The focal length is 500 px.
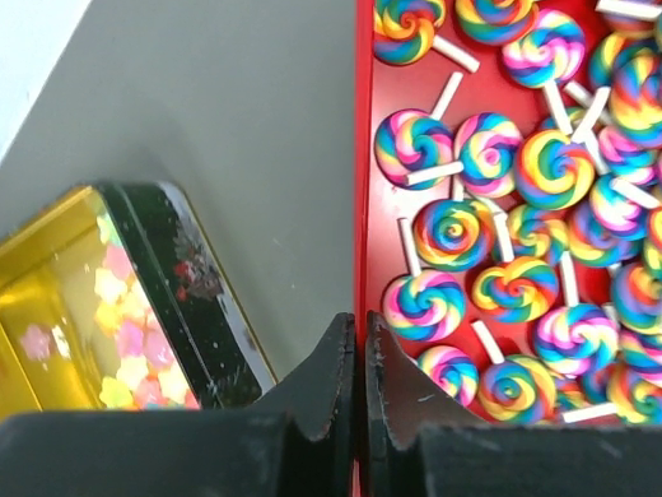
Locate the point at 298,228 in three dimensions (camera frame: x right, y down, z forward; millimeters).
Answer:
(-16, -10, 251)

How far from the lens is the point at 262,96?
0.250 metres

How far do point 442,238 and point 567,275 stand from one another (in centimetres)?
4.6

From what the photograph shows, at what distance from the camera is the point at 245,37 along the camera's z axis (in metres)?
0.250

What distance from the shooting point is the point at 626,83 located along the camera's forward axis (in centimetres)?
15.2

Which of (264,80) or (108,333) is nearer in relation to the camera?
(264,80)

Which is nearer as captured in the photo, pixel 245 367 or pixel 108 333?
pixel 245 367

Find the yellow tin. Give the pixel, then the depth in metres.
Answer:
(73, 325), 0.313 metres

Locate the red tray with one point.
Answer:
(363, 108)

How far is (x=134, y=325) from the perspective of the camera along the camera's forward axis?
0.947ft

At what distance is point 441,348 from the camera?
0.176 meters

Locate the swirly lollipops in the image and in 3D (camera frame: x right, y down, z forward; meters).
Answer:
(555, 170), at (0.074, -0.026, 0.159)

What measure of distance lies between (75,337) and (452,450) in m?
0.329

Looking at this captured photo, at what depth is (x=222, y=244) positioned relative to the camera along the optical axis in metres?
0.269

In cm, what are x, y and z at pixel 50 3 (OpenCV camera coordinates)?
(-14.7, -12.9, 27.1)

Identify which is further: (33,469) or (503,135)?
(503,135)

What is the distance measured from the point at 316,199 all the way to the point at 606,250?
0.132 m

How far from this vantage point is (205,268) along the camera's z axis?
10.26 inches

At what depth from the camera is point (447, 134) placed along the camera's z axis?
16.7 centimetres

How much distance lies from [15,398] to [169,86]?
0.222 meters
